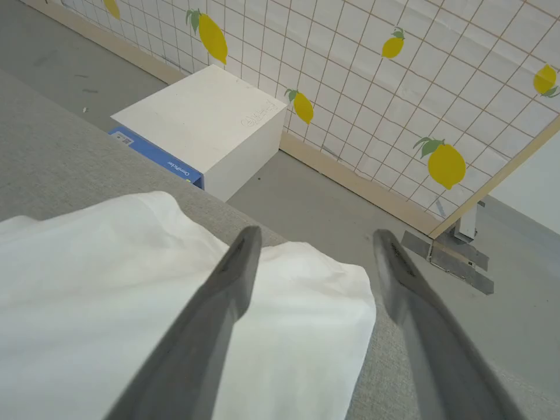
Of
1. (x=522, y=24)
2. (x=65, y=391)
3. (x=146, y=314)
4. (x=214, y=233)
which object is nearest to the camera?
(x=65, y=391)

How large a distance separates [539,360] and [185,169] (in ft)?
2.770

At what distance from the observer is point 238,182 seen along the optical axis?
0.681 metres

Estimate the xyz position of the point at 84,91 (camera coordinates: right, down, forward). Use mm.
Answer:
(-513, -312, 791)

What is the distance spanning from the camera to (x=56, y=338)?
15.5 centimetres

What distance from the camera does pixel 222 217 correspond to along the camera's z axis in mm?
240

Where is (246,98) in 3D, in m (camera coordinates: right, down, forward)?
(-0.074, -0.253, 0.663)

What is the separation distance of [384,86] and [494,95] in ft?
0.603

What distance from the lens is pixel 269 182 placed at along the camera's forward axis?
737 millimetres

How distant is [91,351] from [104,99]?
0.814 m

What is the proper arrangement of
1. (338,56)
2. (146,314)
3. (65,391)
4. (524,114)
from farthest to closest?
(338,56), (524,114), (146,314), (65,391)

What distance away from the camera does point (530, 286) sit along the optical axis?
2.220 ft

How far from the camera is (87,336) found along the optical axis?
0.158 meters

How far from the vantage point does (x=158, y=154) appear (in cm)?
53.1

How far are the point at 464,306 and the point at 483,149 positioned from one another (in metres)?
0.366

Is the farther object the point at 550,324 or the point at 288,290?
the point at 550,324

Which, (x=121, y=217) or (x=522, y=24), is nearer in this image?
(x=121, y=217)

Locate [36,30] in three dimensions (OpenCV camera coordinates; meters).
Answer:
(-0.759, -0.560, 0.924)

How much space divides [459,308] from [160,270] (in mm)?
679

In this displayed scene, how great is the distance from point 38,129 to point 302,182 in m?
0.567

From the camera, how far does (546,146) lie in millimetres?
566

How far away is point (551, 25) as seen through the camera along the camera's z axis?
34.3cm

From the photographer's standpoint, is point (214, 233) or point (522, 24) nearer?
point (214, 233)
